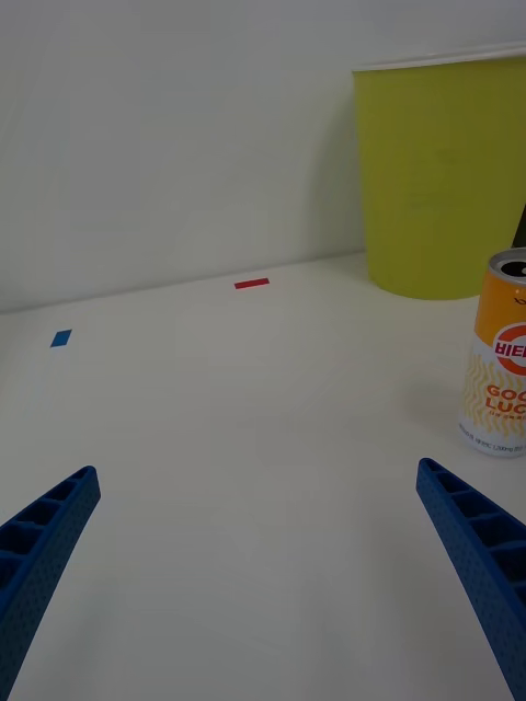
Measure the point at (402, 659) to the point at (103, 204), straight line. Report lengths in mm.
Looks like 536 mm.

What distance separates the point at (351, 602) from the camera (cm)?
That's 22 cm.

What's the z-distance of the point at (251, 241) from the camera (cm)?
Roughly 59 cm.

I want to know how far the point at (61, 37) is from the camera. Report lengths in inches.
17 in from the camera.

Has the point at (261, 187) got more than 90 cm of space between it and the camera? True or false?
False.

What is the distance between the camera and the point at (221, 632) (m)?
0.22 m from the camera.

